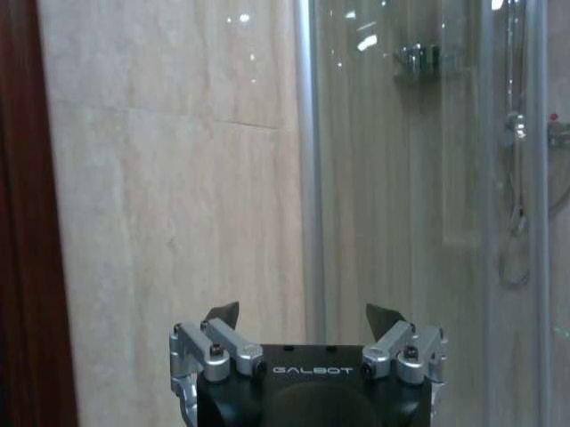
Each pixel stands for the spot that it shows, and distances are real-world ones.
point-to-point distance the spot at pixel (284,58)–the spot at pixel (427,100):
319 mm
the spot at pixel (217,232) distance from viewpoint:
540 mm
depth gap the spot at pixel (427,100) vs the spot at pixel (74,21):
193 mm
